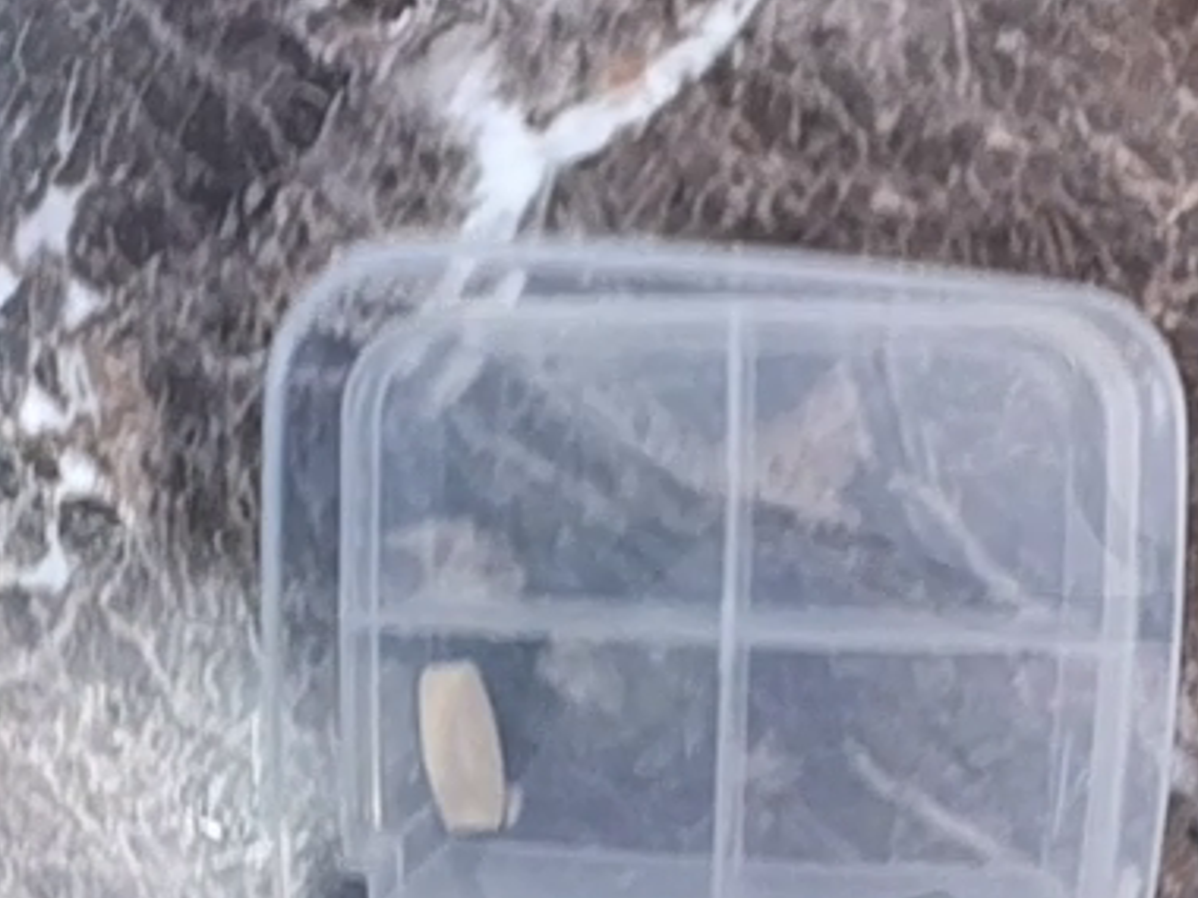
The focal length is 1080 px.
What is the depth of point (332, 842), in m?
0.108
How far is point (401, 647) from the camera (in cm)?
10.6
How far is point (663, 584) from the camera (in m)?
0.101
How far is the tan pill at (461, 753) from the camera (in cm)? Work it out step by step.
Real span: about 1.7 cm
Opposite edges: (449, 664), (473, 833)
Span in the image = sqrt((473 - 449)^2 + (833 - 664)^2) = 171 px
Distance = focal length * real span / span in the image = 1080 * 1.7 / 171 = 10.7 cm
